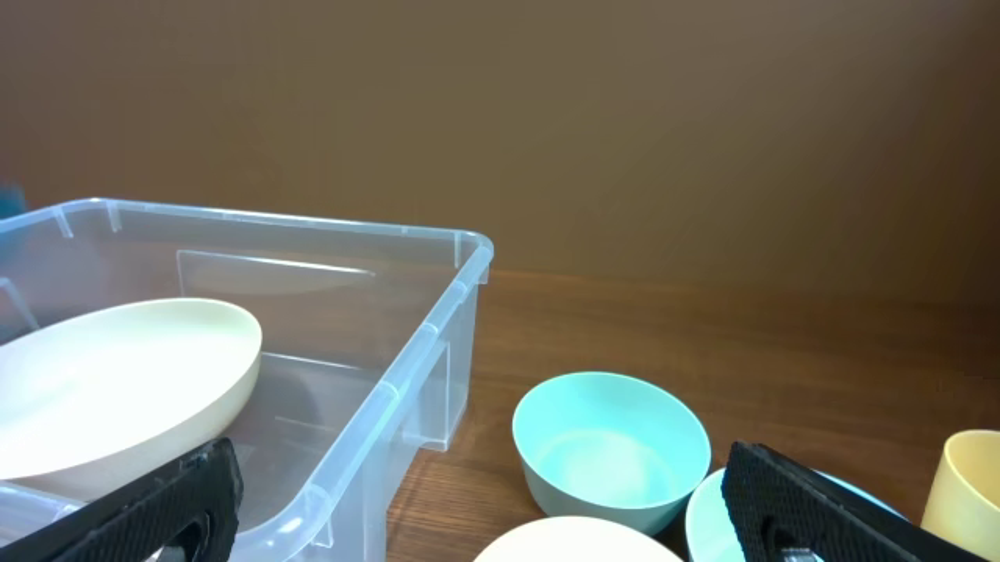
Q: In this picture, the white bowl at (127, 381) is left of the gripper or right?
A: Left.
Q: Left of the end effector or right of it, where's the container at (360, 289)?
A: Left.
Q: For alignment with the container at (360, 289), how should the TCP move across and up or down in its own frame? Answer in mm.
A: 111 millimeters left; 105 millimeters down.
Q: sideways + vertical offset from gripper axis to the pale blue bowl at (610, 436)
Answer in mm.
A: 81 millimeters right; 182 millimeters down.
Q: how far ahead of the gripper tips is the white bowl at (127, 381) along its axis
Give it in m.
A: 0.24 meters.
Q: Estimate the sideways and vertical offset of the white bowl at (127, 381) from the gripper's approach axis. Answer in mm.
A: 282 millimeters left; 159 millimeters down.
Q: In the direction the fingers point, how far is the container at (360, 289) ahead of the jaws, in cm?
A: 29 centimeters.
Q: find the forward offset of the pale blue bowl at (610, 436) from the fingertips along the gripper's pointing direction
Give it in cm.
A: 21 centimeters.
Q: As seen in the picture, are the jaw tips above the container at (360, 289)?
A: No.
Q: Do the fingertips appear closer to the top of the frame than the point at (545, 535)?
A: Yes.
